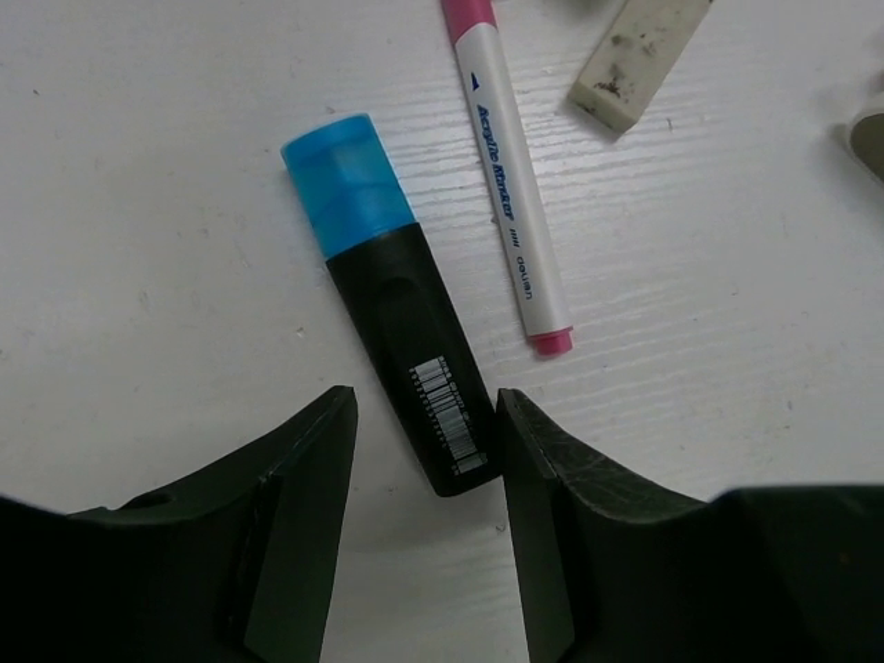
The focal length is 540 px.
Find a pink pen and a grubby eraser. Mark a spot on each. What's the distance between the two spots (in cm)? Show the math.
Pink pen: at (507, 180), depth ≈ 14.9 cm
Grubby eraser: at (642, 62), depth ≈ 14.7 cm
Offset across the image ≈ 4.9 cm
Depth offset = 14.9 - 14.7 = 0.2 cm
Distance = sqrt(offset across the image^2 + depth offset^2) = sqrt(4.9^2 + 0.2^2) = 4.9 cm
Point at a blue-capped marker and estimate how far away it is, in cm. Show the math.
Position in the image: (394, 366)
Edge pixels: (324, 125), (473, 488)
Apparent size = sqrt((473 - 324)^2 + (488 - 125)^2) = 392 px
True size ≈ 10.5 cm
Distance from the camera = focal length * true size / apparent size = 540 * 10.5 / 392 = 14.5 cm
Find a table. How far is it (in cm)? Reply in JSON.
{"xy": [166, 207], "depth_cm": 15.2}
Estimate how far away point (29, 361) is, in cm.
15.2
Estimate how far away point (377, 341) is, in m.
0.146
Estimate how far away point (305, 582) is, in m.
0.100
